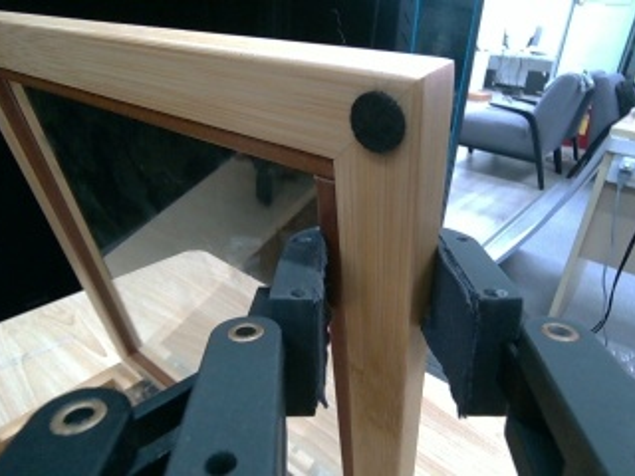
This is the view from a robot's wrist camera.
> Give a pixel on a grey chair, and its distance along the optical axis in m.
(540, 119), 2.90 meters
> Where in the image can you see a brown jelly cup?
This image doesn't seem to have a brown jelly cup in it.
